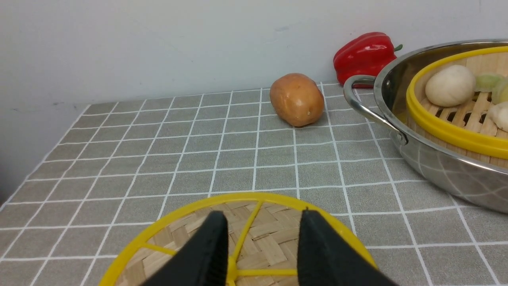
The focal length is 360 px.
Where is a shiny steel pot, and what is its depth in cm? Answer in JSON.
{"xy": [444, 170], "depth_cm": 29.2}
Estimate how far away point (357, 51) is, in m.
0.487
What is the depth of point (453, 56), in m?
0.402
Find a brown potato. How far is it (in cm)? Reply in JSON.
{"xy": [296, 99], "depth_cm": 43.1}
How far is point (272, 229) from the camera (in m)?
0.274
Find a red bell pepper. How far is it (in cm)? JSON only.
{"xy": [362, 54], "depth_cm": 48.5}
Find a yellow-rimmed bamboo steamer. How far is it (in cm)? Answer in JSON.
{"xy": [448, 133], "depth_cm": 30.0}
